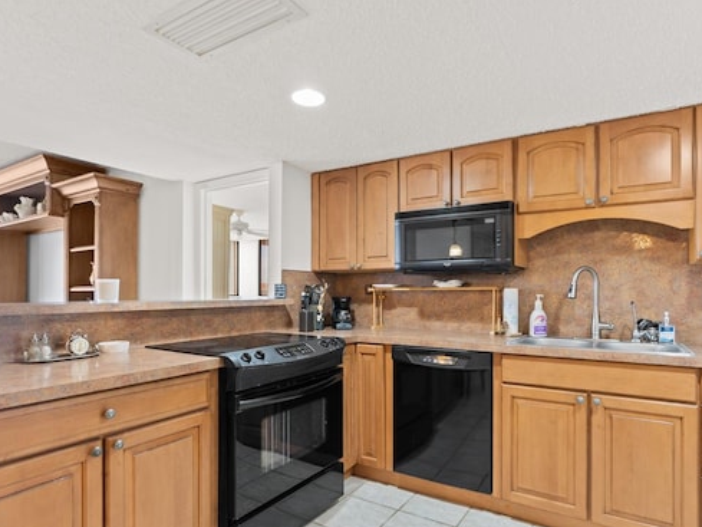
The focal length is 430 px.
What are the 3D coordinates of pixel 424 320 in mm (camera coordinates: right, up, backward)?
(536, -418, -3068)

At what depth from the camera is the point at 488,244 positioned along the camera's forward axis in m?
2.49

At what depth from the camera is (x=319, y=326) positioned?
302 cm

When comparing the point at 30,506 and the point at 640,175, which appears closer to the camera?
the point at 30,506

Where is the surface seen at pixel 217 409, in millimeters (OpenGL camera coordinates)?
(-560, -622, -1831)

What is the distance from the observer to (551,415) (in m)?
2.02

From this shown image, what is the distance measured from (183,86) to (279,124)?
547mm

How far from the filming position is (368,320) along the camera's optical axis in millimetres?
3330

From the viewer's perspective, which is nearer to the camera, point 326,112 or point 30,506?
point 30,506

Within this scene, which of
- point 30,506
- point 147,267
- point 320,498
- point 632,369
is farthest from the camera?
point 147,267

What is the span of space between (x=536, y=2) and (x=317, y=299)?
2.21 metres

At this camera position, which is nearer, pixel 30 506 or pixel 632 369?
pixel 30 506

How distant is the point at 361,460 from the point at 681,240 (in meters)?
2.22

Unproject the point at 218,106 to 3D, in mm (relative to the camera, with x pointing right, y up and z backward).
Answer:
(-651, 777, -2216)

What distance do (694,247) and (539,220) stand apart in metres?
0.75

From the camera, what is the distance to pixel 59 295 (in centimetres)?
426

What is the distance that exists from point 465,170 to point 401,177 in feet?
1.50

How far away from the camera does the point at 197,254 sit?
3769 mm

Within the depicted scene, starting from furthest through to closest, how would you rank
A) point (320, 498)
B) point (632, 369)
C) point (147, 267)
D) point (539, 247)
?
point (147, 267), point (539, 247), point (320, 498), point (632, 369)

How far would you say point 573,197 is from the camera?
232cm

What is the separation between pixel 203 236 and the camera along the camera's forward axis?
12.4 feet

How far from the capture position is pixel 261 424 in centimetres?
189

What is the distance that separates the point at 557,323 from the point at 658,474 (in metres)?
0.97
